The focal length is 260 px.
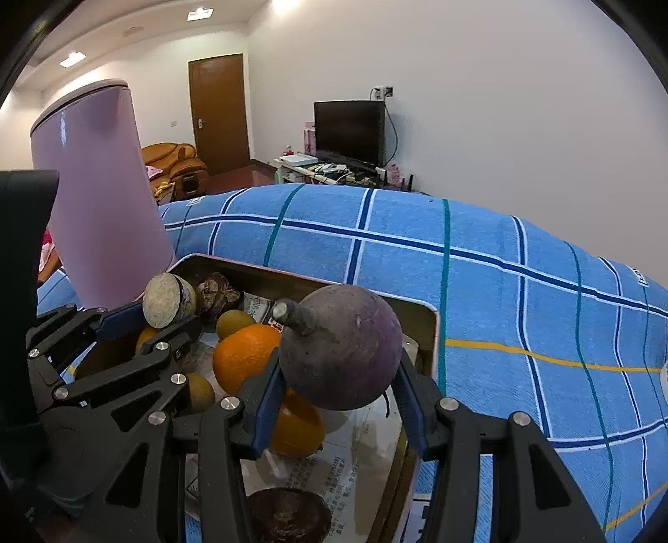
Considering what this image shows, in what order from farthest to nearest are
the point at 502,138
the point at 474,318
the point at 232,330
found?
1. the point at 502,138
2. the point at 474,318
3. the point at 232,330

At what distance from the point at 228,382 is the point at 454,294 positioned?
0.178 m

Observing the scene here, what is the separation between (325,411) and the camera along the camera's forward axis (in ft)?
0.464

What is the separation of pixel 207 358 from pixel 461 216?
24.9 cm

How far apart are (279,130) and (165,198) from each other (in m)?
1.709

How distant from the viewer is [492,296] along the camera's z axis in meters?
0.191

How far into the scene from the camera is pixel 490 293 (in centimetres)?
19.2

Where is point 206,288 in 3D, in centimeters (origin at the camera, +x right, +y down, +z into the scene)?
(-10.0, 0.0, 17.9)

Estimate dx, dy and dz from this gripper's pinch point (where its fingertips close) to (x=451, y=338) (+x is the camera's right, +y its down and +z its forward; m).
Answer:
(0.086, 0.002, 0.050)

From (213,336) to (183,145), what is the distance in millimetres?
3888

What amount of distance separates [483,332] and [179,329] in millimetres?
215

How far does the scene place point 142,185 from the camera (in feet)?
0.605

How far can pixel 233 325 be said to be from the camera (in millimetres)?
165

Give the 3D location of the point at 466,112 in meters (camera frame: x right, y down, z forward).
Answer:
(0.662, -0.896, 0.964)

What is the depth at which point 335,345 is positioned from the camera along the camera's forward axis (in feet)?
0.277

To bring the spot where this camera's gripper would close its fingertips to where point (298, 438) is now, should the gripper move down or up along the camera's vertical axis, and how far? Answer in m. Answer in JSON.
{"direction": "down", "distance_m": 0.035}

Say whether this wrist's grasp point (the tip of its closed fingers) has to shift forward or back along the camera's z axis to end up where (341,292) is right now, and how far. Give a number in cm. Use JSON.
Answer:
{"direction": "back", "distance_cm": 3.2}

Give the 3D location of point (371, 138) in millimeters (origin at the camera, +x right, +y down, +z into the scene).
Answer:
(216, -946, 1424)

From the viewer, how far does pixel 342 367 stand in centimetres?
8.4

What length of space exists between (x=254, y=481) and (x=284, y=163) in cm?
226.4

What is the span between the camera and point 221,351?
12.9 cm

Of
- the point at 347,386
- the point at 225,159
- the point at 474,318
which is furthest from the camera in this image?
the point at 225,159

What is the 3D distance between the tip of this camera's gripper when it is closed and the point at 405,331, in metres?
0.061

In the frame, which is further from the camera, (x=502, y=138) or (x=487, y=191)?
(x=487, y=191)

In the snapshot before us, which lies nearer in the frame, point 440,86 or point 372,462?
point 372,462

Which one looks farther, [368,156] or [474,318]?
[368,156]

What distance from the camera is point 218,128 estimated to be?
10.396 feet
